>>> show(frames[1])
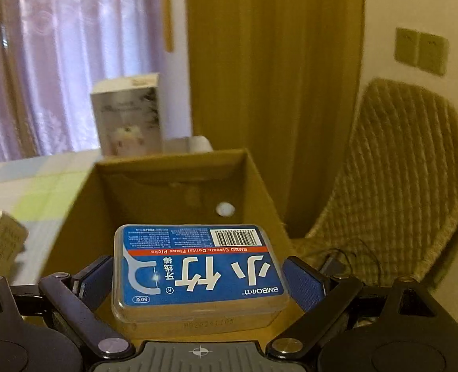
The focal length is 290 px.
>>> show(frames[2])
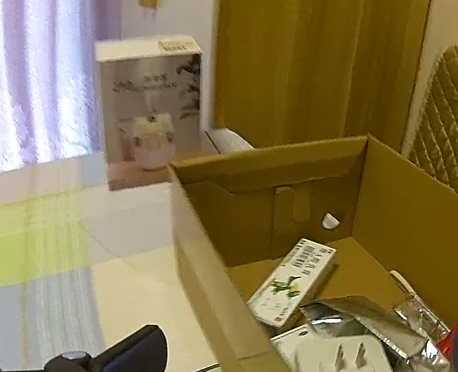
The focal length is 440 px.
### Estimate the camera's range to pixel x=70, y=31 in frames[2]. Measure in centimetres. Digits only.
124.1

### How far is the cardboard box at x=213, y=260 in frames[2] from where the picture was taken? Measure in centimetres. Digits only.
25.8

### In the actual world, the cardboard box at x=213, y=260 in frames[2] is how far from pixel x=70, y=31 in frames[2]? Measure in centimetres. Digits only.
121.2

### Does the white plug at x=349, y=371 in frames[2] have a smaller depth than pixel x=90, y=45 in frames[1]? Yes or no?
Yes.

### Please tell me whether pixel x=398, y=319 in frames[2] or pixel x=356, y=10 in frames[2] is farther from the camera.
pixel x=356, y=10 in frames[2]

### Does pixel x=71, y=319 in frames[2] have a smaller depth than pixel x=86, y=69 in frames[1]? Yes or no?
Yes.

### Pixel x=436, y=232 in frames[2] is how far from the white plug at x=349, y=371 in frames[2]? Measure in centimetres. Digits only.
19.9

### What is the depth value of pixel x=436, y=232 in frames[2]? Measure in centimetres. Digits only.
36.5

